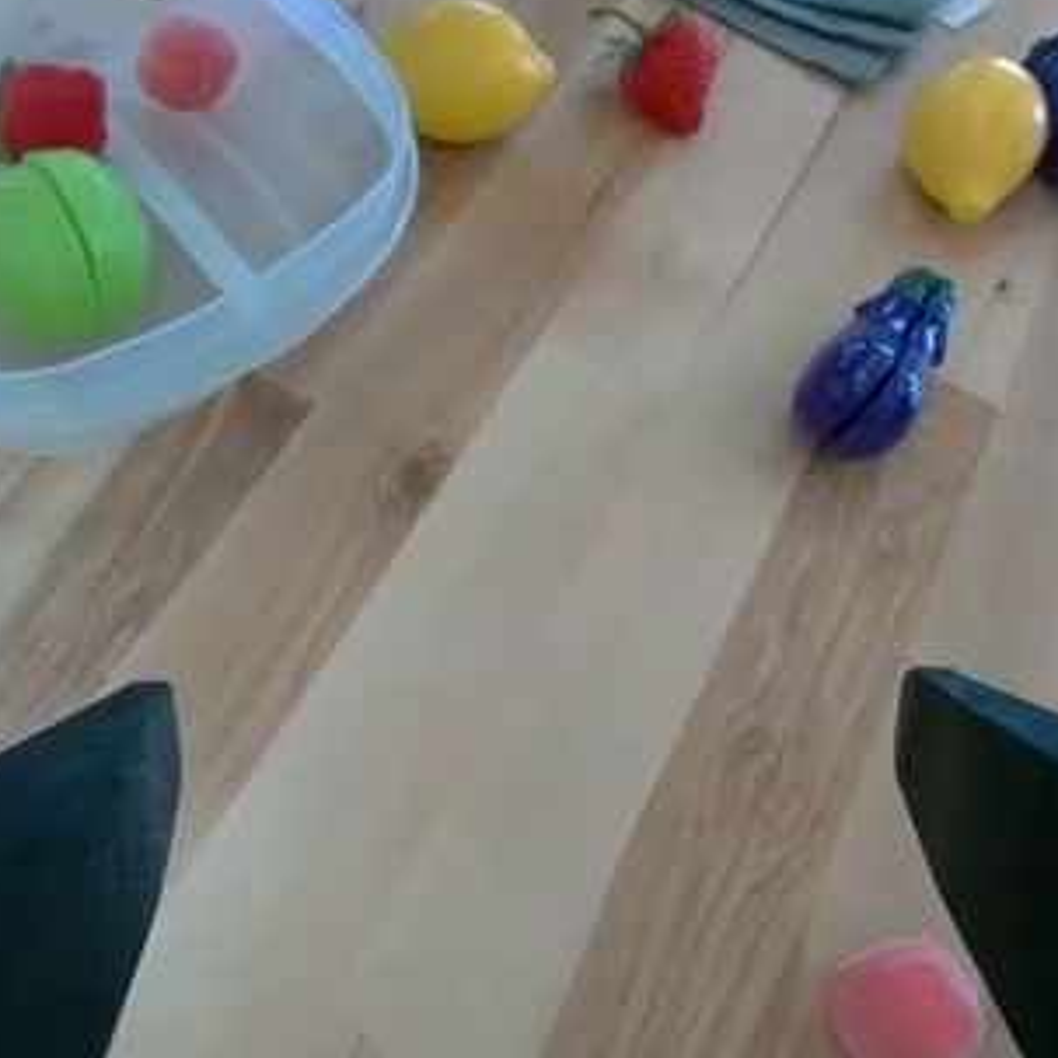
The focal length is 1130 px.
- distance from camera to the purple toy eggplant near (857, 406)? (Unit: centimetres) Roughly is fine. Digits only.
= 31
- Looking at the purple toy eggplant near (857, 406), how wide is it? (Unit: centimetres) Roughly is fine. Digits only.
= 3
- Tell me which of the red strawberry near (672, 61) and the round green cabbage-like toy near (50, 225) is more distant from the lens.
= red strawberry
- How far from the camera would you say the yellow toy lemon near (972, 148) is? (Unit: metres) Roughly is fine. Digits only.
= 0.36
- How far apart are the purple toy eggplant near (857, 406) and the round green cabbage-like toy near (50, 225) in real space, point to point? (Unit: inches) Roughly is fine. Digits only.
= 9
